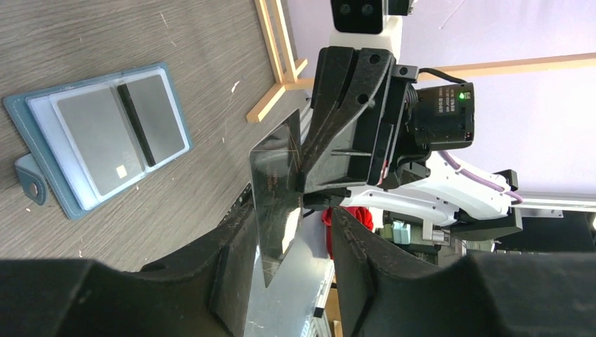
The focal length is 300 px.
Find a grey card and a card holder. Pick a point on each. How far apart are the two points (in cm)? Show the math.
Grey card: pixel (92, 110), depth ≈ 25.3 cm
Card holder: pixel (102, 128), depth ≈ 26.2 cm
Gap across the image ≈ 1.4 cm
Depth gap = 26.2 - 25.3 = 0.9 cm
Straight-line distance = √(gap across the image² + depth gap²) = √(1.4² + 0.9²) = 1.7 cm
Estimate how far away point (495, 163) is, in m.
0.74
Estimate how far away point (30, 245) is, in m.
0.23
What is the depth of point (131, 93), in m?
0.29
